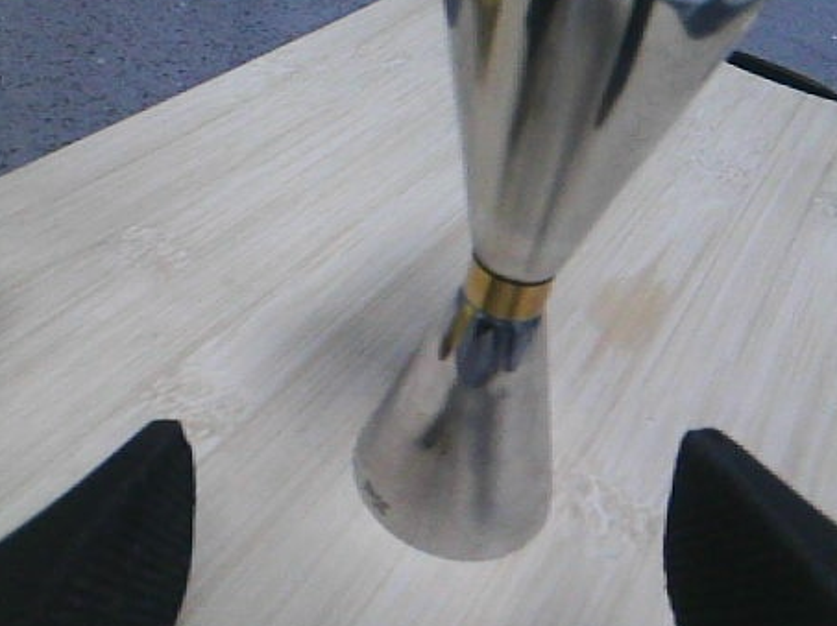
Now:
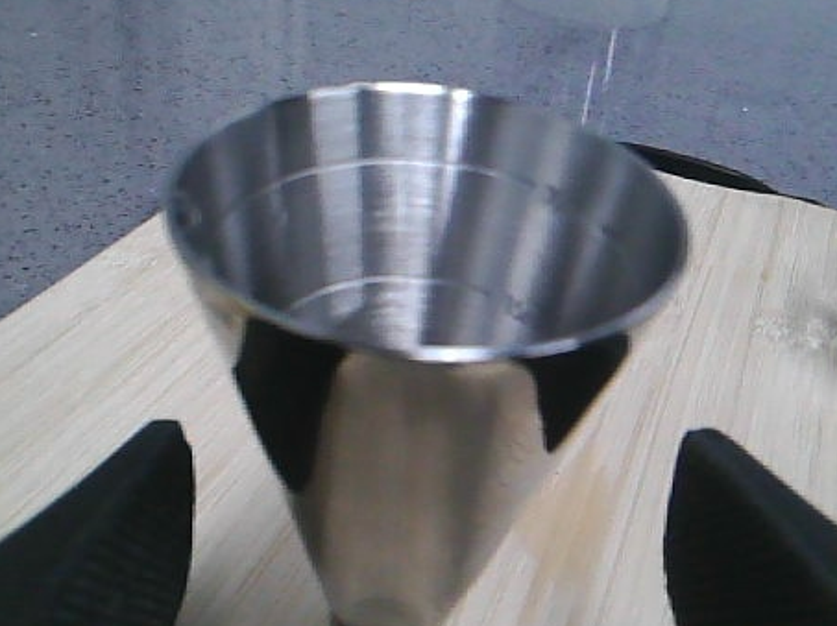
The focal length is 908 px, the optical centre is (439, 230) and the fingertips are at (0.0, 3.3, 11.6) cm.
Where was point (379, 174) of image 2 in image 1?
out of view
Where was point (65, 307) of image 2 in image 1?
[223, 96]
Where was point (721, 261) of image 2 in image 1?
[791, 150]
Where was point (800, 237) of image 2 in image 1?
out of view
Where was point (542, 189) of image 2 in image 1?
out of view
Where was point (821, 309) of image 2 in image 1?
out of view
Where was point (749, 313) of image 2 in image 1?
[809, 192]
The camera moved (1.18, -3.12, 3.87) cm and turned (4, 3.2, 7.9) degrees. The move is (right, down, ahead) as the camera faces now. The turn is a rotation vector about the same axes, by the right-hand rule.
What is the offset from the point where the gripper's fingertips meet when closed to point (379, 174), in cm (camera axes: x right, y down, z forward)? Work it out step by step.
In image 1: out of view, so can't triangulate
Depth by eye: about 10.0 cm
Right of the camera = (x - centre x) * depth / focal length = (379 - 439) * 10.0 / 908 = -0.7 cm
Down from the camera = (y - centre y) * depth / focal length = (174 - 230) * 10.0 / 908 = -0.6 cm
Offset = (right, down, depth) - fingertips = (-0.7, -0.6, 10.0) - (0.0, 3.3, 11.6) = (-0.7, -3.9, -1.6) cm
Between the fingers? no
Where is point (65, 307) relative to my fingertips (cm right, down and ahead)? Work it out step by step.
In image 1: (223, 96)
Lens distortion: small
With the camera's turn undone = (223, 96) rotated by (-4, -3.2, -7.9) degrees = (158, 193)
Parallax in y = 193 - 307 = -114 px
Pixels from centre = 193 - 230 = -37 px
Depth = (focal length * move down - pixels from centre * move ahead) / parallax = (908 * (-3.12) - (-37) * 3.87) / (-114) = (-2832.96 - (-143.19)) / (-114) = -2689.77 / (-114) = 23.6 cm
Right of the camera = (x - centre x) * depth / focal length = (65 - 439) * 23.6 / 908 = -9.7 cm
Down from the camera = (y - centre y) * depth / focal length = (307 - 230) * 23.6 / 908 = 2.0 cm
Offset = (right, down, depth) - fingertips = (-9.7, 2.0, 23.6) - (0.0, 3.3, 11.6) = (-9.7, -1.3, 12.0) cm
Between the fingers? no
